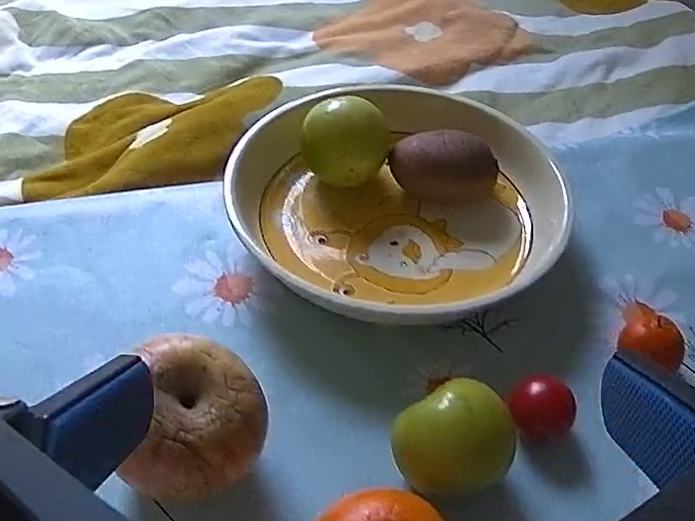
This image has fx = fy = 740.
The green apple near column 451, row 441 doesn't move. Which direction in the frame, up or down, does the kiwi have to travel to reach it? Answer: down
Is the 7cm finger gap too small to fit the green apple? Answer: no
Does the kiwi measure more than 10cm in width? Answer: no
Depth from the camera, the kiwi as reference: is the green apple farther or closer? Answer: closer
